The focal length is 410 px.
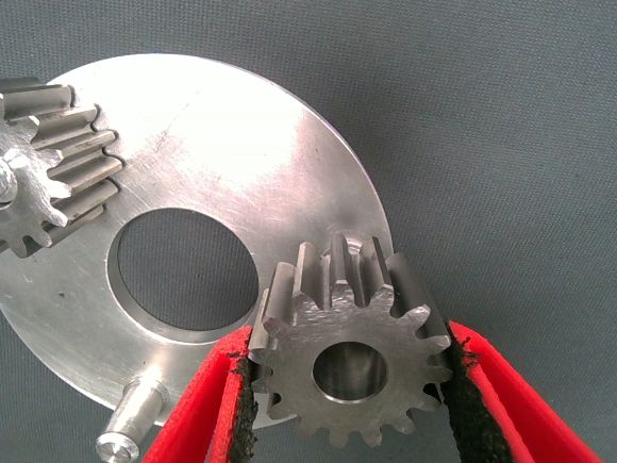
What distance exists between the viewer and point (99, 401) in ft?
0.514

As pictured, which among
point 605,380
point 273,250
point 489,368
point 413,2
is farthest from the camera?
point 605,380

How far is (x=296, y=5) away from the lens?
0.108 metres

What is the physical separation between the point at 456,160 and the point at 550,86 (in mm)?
31

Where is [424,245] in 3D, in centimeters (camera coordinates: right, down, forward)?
(3.7, 0.4, 13.2)

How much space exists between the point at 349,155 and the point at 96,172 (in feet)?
0.221

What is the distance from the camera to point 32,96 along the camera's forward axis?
0.095 meters

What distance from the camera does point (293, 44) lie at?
0.365 feet

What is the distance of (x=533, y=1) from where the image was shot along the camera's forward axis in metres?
0.105

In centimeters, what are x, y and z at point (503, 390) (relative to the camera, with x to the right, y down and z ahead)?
(3.5, 2.8, 7.2)

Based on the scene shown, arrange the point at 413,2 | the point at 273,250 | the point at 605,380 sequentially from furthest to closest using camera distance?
1. the point at 605,380
2. the point at 273,250
3. the point at 413,2

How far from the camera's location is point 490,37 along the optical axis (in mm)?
109

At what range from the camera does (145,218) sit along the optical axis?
0.134m

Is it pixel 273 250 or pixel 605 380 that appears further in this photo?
pixel 605 380

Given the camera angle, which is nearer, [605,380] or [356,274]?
[356,274]

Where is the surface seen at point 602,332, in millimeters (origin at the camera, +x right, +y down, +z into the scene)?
(104, 36, 142)

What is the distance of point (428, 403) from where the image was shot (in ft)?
0.275

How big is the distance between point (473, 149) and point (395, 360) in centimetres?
7.0

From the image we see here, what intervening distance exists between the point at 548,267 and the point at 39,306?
17.2 centimetres

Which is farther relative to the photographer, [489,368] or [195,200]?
[195,200]

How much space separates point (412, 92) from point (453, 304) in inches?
2.85

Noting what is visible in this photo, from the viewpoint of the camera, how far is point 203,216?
13.1cm

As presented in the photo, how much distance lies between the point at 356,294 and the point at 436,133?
62 mm
